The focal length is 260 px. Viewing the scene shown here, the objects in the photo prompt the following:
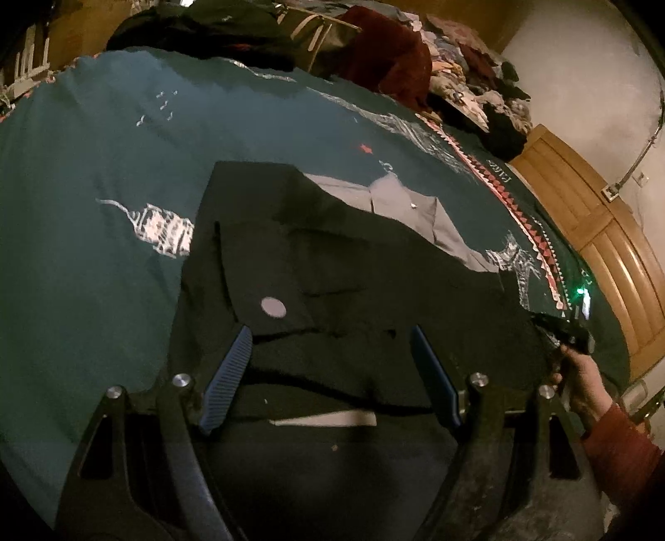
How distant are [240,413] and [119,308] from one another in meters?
0.099

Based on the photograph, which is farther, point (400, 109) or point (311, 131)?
point (400, 109)

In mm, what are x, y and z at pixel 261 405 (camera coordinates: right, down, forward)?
(-32, 67, 105)

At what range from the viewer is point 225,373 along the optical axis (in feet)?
0.266

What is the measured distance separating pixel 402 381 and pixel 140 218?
0.221 meters

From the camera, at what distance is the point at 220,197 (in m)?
0.184

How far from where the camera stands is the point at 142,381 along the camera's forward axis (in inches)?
4.01

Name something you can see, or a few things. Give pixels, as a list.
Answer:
- black shirt [333, 266]
- bed [83, 258]

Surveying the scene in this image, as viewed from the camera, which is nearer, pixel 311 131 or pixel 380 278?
pixel 380 278

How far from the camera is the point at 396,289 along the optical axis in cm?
19.7

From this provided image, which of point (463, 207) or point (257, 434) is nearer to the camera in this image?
point (257, 434)

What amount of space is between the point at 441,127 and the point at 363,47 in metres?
0.559

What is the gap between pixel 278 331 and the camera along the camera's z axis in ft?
0.420

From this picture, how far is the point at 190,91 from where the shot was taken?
296mm

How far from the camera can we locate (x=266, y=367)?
11.4 centimetres

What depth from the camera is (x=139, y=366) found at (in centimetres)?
10.6

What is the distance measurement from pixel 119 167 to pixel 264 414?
9.46 inches

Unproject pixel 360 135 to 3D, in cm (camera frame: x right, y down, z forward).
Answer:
(6.5, -26.1, 46.3)
